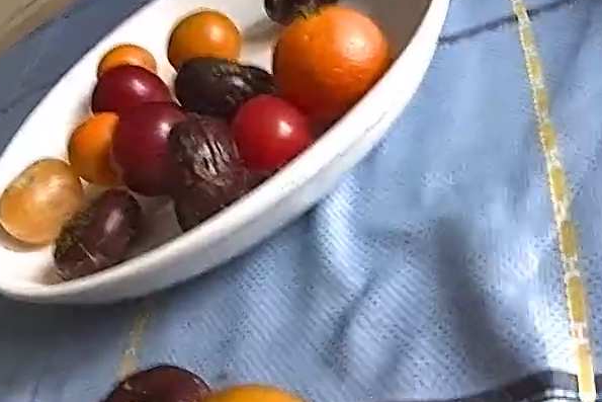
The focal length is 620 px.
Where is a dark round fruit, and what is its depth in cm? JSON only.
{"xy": [140, 154], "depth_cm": 24.3}
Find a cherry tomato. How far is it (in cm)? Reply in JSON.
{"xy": [269, 131], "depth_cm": 21.0}
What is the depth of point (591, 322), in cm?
13.4
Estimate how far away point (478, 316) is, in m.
0.155
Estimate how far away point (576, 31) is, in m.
0.193
